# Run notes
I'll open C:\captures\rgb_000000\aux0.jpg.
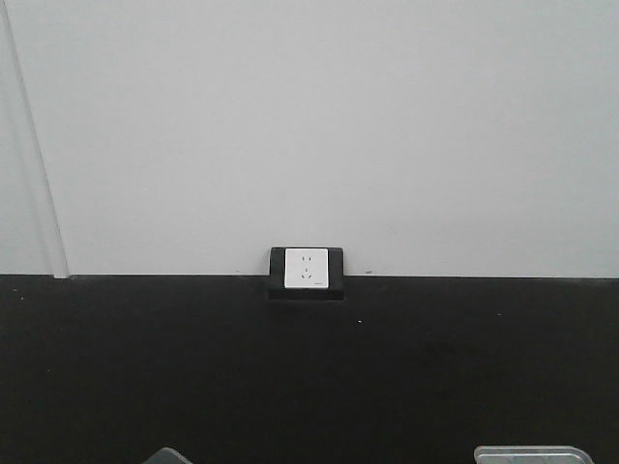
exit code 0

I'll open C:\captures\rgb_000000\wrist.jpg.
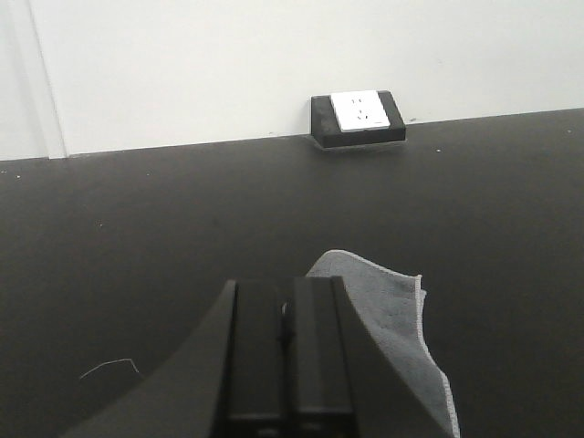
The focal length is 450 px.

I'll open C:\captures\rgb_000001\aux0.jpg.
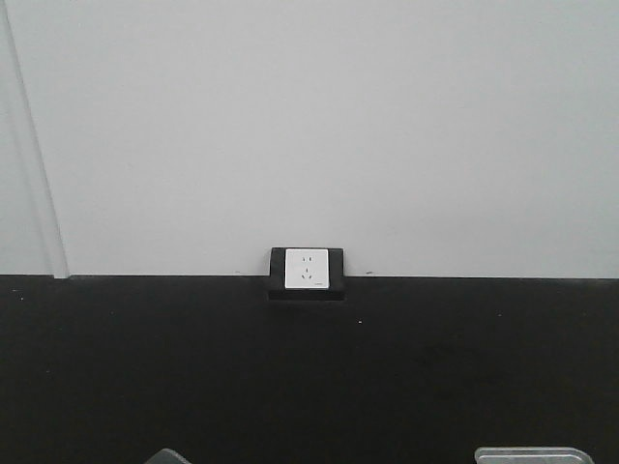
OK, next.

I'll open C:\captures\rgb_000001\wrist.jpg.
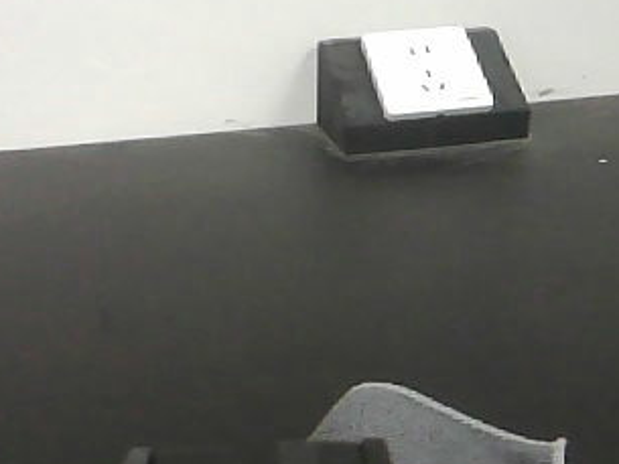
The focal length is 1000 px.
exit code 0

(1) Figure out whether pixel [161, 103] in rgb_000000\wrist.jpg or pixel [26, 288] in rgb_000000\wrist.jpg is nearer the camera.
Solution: Pixel [26, 288] in rgb_000000\wrist.jpg is in front.
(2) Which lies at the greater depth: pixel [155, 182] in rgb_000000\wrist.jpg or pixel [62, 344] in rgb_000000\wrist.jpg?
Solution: Pixel [155, 182] in rgb_000000\wrist.jpg is the more distant one.
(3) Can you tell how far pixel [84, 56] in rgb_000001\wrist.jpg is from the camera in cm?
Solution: 76.4 cm.
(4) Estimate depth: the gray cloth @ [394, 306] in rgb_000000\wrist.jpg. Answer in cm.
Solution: It's 36.8 cm away.
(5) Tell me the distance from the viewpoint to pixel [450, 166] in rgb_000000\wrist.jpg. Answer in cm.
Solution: Roughly 66.5 cm from the viewpoint.
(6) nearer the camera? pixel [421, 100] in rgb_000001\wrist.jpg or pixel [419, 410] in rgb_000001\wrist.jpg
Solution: Pixel [419, 410] in rgb_000001\wrist.jpg is the nearer one.
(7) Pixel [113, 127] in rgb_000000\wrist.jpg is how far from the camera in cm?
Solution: Pixel [113, 127] in rgb_000000\wrist.jpg sits about 75.3 cm away.
